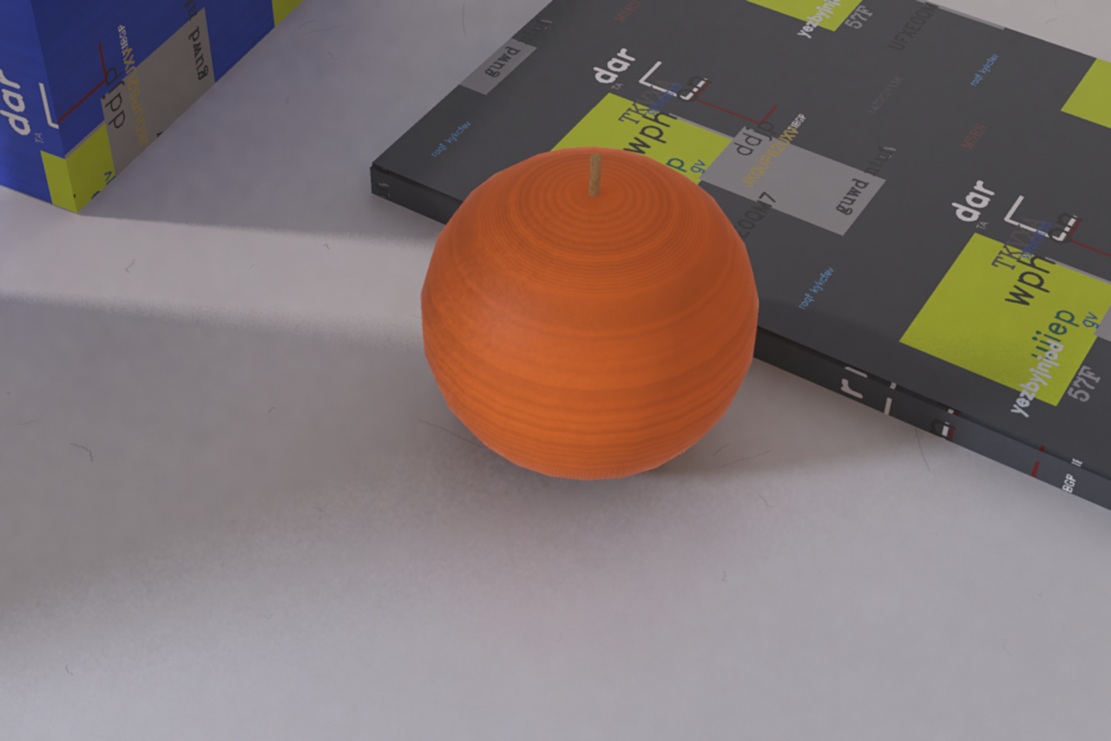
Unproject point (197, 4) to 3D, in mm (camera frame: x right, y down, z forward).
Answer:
(-104, -106, 526)

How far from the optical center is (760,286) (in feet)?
1.561

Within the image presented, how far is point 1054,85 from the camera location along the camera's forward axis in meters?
0.541

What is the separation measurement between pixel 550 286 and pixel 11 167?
19.3 cm

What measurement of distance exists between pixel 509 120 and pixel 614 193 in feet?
0.420

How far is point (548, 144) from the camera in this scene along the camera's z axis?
20.33 inches

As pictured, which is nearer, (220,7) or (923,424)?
(923,424)

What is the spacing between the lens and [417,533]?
42.8 cm

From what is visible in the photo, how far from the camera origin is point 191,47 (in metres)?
0.531

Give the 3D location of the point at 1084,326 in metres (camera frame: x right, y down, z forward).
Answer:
(0.136, -0.011, 0.467)

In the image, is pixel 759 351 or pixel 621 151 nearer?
pixel 621 151

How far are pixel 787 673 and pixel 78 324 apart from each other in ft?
0.680

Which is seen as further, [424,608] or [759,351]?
[759,351]

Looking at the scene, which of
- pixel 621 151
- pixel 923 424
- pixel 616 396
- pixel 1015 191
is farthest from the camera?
pixel 1015 191

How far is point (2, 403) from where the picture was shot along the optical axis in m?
0.455

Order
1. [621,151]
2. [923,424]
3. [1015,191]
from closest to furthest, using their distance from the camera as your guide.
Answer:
1. [621,151]
2. [923,424]
3. [1015,191]

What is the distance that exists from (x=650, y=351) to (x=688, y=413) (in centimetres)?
2.1

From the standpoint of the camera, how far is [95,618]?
40.9cm

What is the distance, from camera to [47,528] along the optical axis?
1.401 feet

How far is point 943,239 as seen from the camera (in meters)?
0.490

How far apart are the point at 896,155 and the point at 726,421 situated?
109mm

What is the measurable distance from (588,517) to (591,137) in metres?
0.134

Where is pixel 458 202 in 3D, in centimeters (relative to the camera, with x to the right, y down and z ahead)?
(-2.7, -4.6, 49.9)
